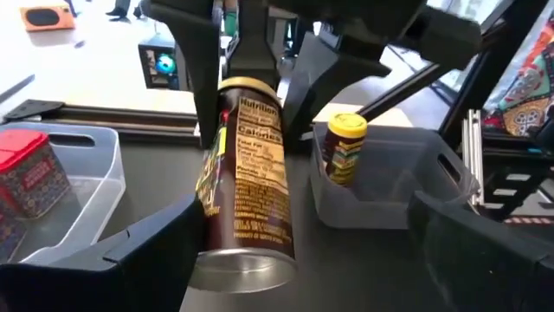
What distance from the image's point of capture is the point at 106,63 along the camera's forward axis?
2700 millimetres

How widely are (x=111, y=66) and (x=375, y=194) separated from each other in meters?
2.991

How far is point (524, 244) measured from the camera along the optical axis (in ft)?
0.211

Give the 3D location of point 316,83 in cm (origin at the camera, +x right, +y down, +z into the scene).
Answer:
(1.8, -3.7, 13.8)

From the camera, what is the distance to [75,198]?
0.357 m

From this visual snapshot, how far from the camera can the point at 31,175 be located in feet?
1.003

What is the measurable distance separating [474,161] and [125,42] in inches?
143.96

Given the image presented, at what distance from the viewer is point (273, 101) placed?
16.4 centimetres

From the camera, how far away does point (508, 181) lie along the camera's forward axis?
0.546 metres

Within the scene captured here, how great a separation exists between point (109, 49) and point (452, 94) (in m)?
3.573

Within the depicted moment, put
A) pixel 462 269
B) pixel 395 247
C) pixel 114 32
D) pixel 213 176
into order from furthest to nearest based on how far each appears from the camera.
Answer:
pixel 114 32 > pixel 395 247 > pixel 213 176 > pixel 462 269

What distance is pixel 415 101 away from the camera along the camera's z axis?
270.2cm

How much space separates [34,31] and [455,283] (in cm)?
438.6

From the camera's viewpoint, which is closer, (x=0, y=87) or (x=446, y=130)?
(x=446, y=130)

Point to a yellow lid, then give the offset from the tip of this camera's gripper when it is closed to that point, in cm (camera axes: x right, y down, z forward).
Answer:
[348,126], offset (7.7, -6.0, 24.6)

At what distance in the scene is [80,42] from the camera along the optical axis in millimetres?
3034

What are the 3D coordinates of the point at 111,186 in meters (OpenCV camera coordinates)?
(-0.203, 0.034, 0.335)

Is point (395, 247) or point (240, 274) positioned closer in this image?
point (240, 274)
